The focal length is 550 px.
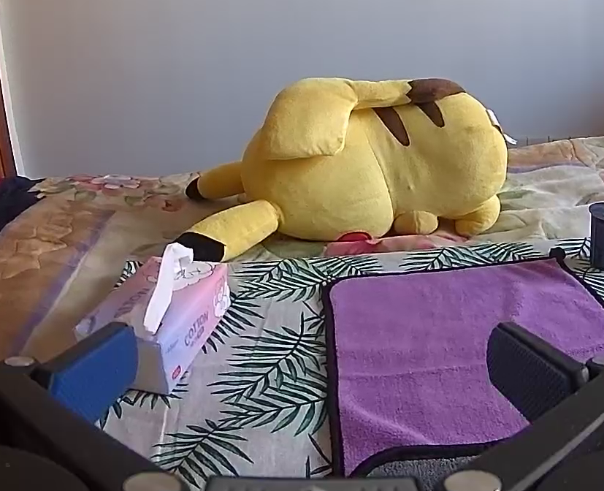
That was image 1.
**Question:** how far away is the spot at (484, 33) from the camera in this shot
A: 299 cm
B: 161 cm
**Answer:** B

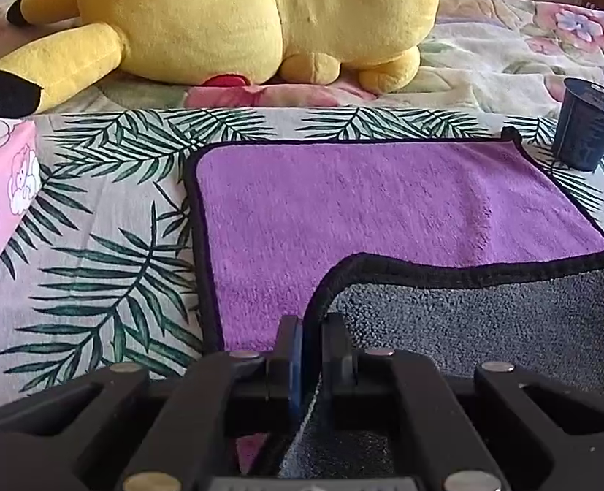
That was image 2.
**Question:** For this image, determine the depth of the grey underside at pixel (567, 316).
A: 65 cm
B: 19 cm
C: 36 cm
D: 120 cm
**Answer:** B

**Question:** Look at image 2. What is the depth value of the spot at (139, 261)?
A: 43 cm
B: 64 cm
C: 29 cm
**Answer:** C

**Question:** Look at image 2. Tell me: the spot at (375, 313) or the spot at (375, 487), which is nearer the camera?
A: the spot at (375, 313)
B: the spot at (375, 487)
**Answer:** B

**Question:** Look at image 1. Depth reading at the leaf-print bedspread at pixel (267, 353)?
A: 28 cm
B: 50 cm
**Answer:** B

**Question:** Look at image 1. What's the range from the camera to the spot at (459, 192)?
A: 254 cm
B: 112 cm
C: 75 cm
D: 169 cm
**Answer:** C

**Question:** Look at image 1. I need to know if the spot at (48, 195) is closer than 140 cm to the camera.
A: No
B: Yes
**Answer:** B

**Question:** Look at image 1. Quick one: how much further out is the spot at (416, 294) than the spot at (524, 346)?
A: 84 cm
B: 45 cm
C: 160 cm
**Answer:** B

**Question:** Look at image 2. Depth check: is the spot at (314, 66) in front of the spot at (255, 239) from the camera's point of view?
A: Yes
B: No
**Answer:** B

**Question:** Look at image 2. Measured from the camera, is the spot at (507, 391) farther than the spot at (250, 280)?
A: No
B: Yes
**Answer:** A

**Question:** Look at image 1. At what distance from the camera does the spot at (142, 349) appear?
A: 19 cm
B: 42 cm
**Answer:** B

